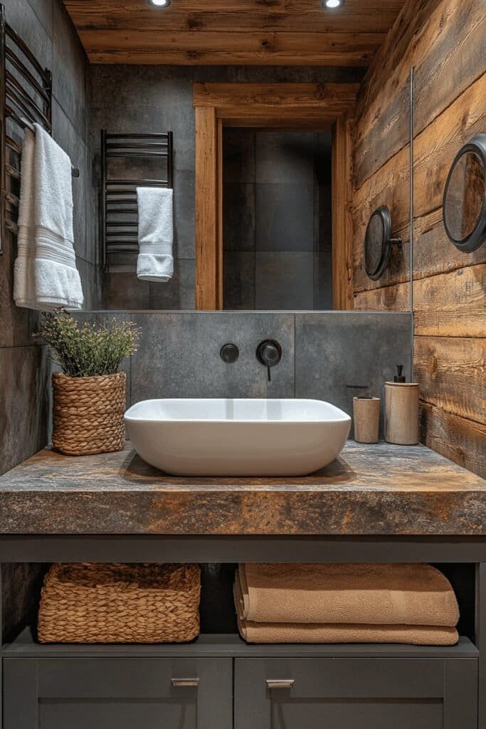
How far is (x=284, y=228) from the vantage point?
1.77 m

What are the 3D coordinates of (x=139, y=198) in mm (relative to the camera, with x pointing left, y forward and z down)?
(333, 1784, -537)

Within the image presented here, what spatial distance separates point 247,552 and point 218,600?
0.38 metres

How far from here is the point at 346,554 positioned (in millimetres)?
1248

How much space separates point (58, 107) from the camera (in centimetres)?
172

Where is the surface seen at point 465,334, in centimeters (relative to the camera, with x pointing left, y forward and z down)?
(-58, 144, -8)

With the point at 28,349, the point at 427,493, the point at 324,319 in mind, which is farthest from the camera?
the point at 324,319

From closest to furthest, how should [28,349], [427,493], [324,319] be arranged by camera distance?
[427,493], [28,349], [324,319]

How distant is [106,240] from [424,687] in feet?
4.97

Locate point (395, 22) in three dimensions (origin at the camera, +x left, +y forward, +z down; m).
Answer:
(-0.48, 1.76, -1.09)

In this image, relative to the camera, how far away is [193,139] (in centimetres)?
179

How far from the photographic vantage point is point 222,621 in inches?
57.0

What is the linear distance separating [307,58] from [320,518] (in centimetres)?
147

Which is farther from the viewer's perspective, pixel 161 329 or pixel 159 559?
pixel 161 329

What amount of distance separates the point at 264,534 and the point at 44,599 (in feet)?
1.82

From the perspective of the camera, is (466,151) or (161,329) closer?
(466,151)

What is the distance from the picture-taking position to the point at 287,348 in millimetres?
1822

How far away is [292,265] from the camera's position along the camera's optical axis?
69.9 inches

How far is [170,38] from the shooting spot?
1793 mm

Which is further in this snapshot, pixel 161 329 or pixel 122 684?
pixel 161 329

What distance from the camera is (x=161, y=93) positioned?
1792mm

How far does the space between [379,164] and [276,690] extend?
5.11ft

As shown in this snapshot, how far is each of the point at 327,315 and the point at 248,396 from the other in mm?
371
